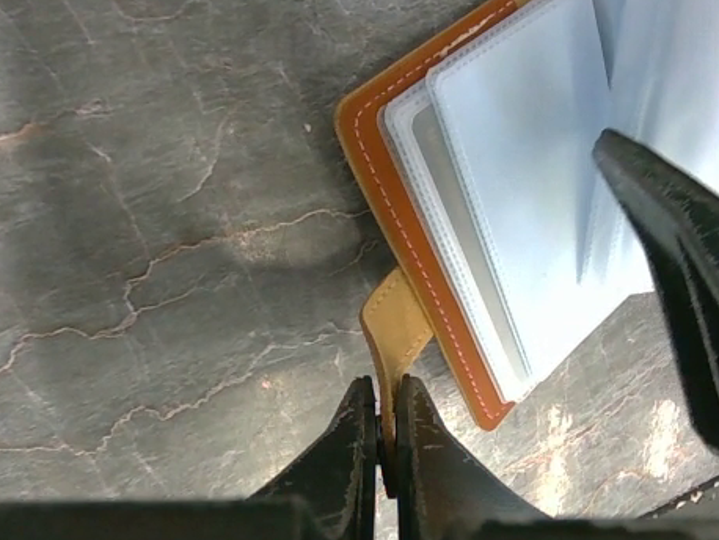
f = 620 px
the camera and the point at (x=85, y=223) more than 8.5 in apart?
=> No
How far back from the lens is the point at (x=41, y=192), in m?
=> It's roughly 0.120 m from the lens.
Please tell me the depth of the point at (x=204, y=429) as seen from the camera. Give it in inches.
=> 5.9 in, roughly.
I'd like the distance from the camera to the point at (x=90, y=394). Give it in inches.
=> 5.3 in from the camera.
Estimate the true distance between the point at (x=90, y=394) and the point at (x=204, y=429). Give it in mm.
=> About 28 mm, straight-line.
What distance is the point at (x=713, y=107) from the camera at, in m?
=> Maybe 0.160 m.
